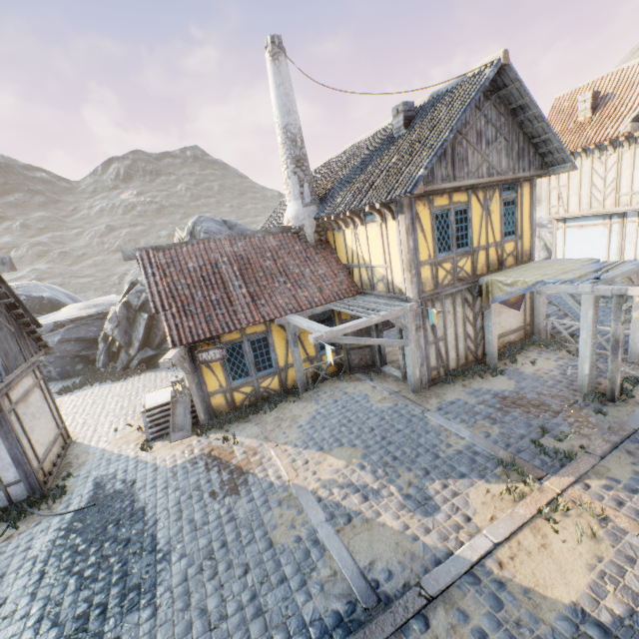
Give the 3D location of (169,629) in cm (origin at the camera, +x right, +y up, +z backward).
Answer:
(-228, -471, -485)

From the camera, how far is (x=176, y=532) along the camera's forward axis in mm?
6543

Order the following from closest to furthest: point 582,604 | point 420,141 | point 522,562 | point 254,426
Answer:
point 582,604, point 522,562, point 420,141, point 254,426

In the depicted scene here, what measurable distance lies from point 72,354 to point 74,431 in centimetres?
884

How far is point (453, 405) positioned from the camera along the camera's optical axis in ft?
29.8

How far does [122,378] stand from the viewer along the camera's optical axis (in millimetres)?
16172

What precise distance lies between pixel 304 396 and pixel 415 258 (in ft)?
19.3

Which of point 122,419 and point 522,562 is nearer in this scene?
point 522,562

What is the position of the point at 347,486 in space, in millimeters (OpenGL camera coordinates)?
(616, -3623, -6922)

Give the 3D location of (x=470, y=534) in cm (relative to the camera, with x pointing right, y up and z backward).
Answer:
(258, -367, -545)

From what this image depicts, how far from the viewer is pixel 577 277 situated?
828cm

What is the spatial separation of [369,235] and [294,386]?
5890 mm

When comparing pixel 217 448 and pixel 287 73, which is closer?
pixel 217 448

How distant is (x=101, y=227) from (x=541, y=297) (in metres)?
81.0

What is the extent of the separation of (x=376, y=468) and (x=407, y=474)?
0.70m

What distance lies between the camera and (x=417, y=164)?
808cm

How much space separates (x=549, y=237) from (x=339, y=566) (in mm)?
50228

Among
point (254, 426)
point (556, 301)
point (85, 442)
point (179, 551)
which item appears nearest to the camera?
point (179, 551)

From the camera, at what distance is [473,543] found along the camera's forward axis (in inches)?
206

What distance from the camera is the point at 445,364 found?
10469 mm

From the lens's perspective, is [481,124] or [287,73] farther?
[287,73]

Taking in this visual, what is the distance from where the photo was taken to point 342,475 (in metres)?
7.25

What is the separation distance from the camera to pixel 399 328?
10297mm
